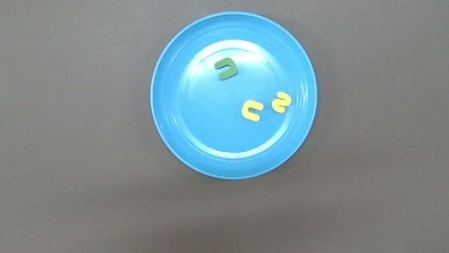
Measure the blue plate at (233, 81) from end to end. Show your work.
Actual size: about 19.6 cm
Endpoints: (234, 13), (234, 178)
Size in the image = 178 - 13 = 165 px
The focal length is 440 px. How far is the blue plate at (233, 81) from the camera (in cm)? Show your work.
Distance = focal length * actual size / size in the image = 440 * 19.6 / 165 = 52.3 cm
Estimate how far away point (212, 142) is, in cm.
54.3
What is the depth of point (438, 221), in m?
0.564
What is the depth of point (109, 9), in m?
0.530
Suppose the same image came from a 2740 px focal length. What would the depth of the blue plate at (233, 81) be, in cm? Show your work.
Distance = focal length * actual size / size in the image = 2740 * 19.6 / 165 = 325.5 cm
